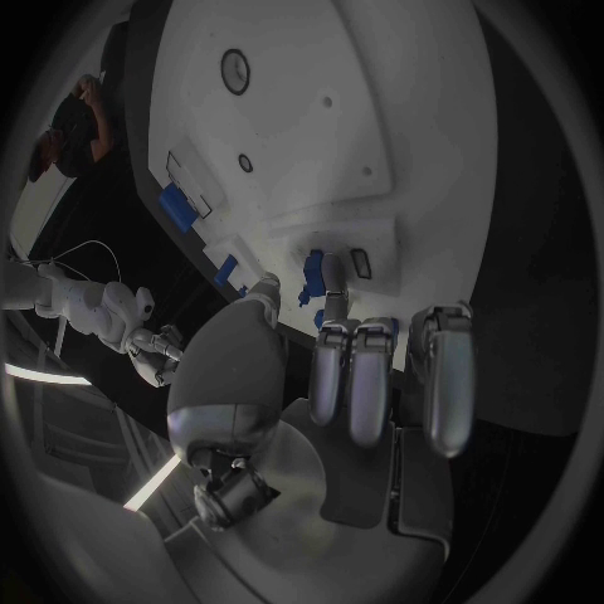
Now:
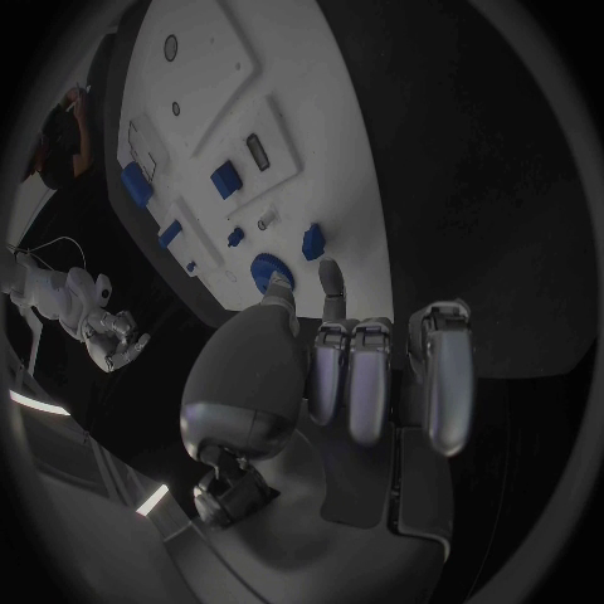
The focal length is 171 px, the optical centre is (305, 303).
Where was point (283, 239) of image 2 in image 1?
[358, 313]
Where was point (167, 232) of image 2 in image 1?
[223, 268]
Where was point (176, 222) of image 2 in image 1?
[232, 257]
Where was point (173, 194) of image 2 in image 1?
[226, 228]
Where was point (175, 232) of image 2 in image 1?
[231, 267]
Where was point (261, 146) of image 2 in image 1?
[368, 262]
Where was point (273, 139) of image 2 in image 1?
[385, 265]
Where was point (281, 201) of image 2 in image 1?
[367, 294]
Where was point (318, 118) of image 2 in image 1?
[436, 264]
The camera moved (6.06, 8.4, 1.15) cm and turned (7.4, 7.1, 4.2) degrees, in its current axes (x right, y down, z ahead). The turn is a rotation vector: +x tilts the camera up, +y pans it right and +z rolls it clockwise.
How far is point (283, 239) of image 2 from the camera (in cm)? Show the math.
Match in image 1: (358, 313)
Lens distortion: too large to triangulate
Depth by eye ≈ 17.7 cm
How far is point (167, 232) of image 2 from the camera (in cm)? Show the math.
Match in image 1: (223, 268)
Lens distortion: too large to triangulate
Depth by eye ≈ 19.5 cm
